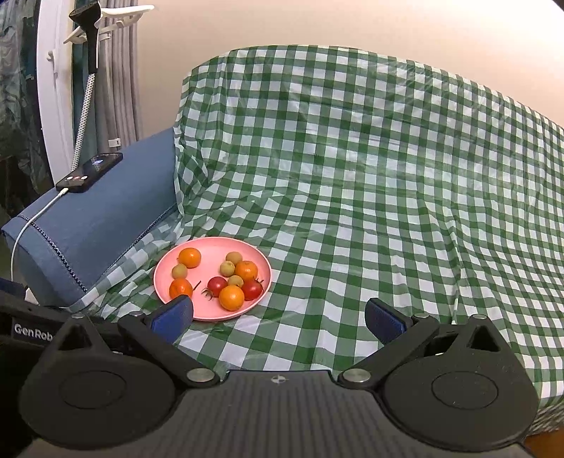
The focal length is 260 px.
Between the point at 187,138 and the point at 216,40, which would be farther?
the point at 216,40

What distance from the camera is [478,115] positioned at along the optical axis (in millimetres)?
612

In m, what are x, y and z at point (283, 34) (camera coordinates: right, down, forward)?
(0.008, -0.671, 0.731)

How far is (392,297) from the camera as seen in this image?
0.429m

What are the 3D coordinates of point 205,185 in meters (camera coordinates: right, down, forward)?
(-0.204, -0.115, 0.680)

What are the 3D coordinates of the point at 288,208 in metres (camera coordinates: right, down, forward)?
(0.017, -0.051, 0.654)

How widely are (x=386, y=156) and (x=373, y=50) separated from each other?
0.382 meters

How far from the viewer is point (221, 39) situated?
2.542 ft

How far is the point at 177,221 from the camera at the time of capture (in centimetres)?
54.2

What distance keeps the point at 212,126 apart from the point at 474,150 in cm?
80.5

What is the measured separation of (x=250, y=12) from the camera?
0.704 metres

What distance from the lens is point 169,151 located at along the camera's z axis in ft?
1.894

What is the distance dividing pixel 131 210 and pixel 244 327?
29.5cm

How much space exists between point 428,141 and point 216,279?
2.287ft

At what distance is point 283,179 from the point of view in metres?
0.731

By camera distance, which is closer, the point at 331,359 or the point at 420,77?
the point at 331,359

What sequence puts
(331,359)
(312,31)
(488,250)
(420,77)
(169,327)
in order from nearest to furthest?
1. (169,327)
2. (331,359)
3. (488,250)
4. (420,77)
5. (312,31)

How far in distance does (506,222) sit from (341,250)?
1.891 feet

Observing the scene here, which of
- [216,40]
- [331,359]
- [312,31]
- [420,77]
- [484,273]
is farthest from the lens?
[216,40]

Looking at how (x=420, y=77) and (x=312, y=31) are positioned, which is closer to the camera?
(x=420, y=77)

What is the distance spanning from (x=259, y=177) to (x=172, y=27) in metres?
0.768

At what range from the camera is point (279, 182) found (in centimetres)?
72.6

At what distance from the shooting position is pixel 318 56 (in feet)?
2.147
